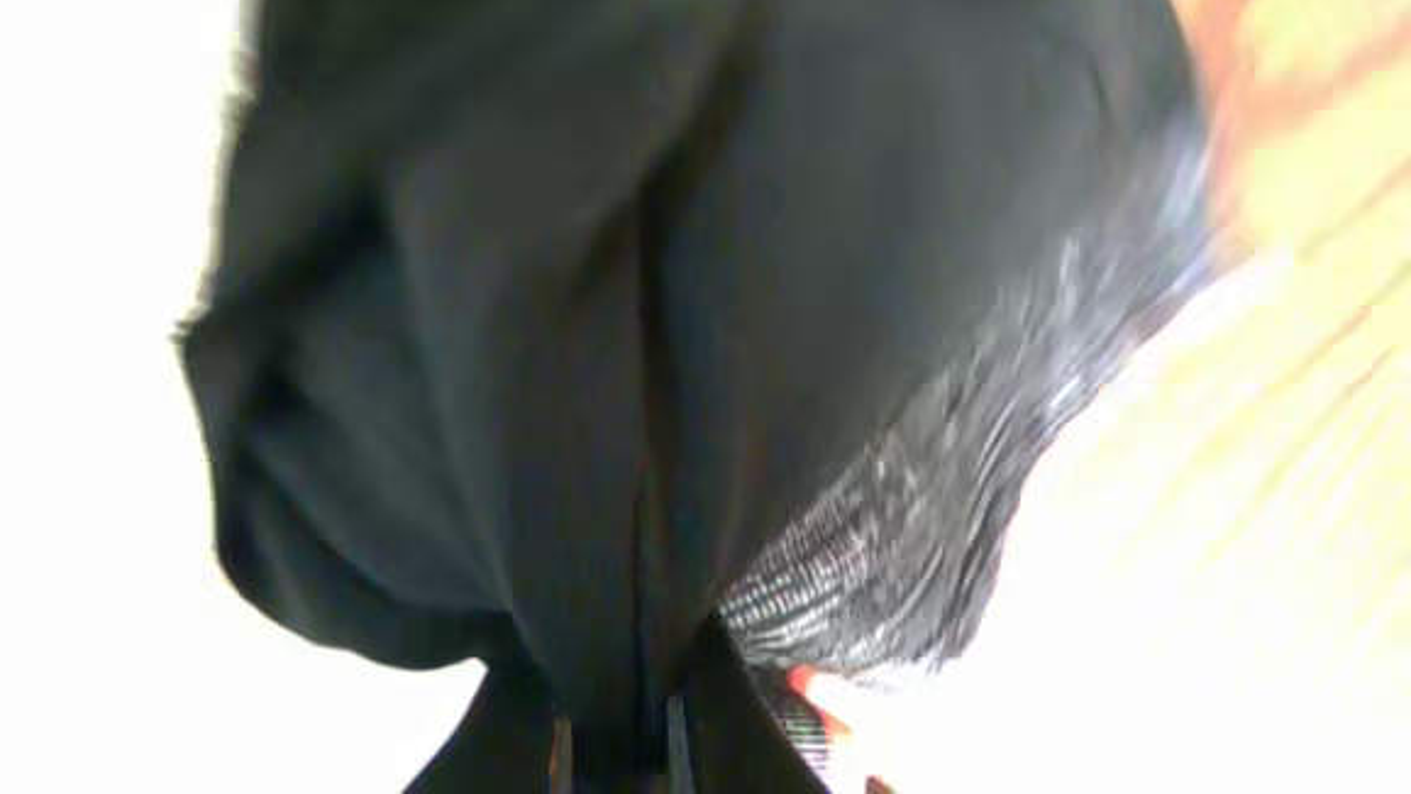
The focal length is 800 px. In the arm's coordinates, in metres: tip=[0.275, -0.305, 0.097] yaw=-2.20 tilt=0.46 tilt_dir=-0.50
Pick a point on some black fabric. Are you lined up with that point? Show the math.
Black fabric: at (665, 157)
Where the gripper would land: (650, 505)
Gap right in the picture ≈ 0.002 m
Gap up in the picture ≈ 0.087 m
Picture right, in the arm's axes = (cos(yaw), sin(yaw)) = (cos(-2.20), sin(-2.20)) = (-0.589, -0.808)
Picture up, in the arm's axes = (-sin(yaw), cos(yaw)) = (0.808, -0.589)
Move = gap right · picture right + gap up · picture up = 0.002 · (-0.589, -0.808) + 0.087 · (0.808, -0.589) = (0.069, -0.053) m
Goal = tip + move = (0.275, -0.305) + (0.069, -0.053) = (0.344, -0.358) m
Distance to move = √(0.069² + (-0.053)²) = 0.087 m
Lined up (within 0.02 m)? 0.087 ≥ 0.02, so no
